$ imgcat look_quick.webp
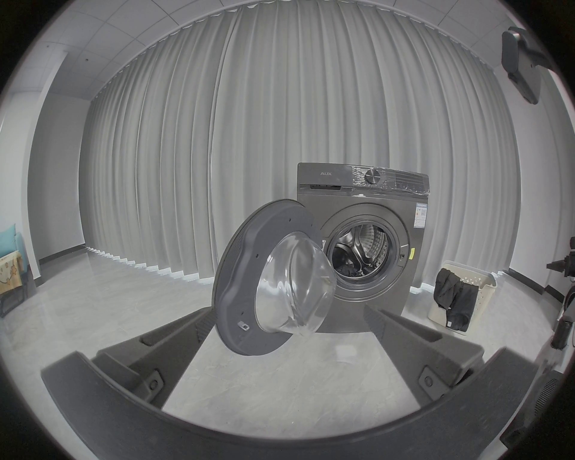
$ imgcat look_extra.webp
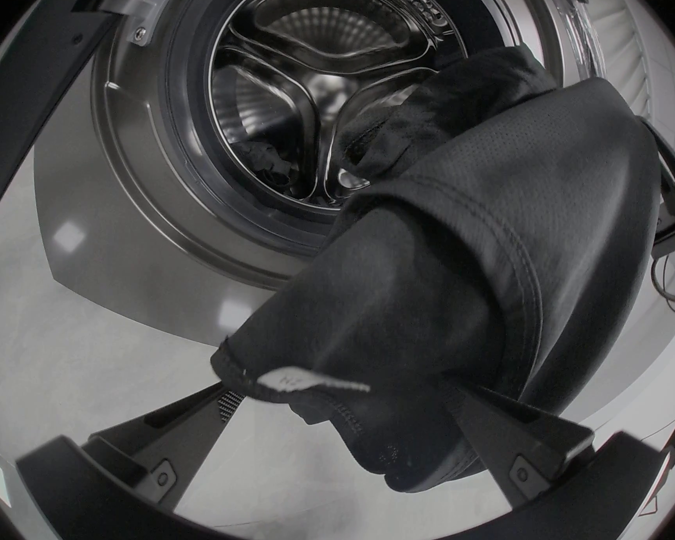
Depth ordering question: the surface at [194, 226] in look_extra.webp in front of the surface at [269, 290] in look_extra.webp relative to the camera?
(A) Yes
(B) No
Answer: (A)
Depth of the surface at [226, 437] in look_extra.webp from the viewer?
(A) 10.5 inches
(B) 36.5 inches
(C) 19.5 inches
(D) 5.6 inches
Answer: (A)
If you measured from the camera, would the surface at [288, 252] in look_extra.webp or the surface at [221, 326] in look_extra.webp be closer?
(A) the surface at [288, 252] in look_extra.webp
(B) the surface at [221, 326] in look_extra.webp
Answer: (A)
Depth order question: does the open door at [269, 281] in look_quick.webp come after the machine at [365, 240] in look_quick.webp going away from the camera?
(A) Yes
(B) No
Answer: (B)
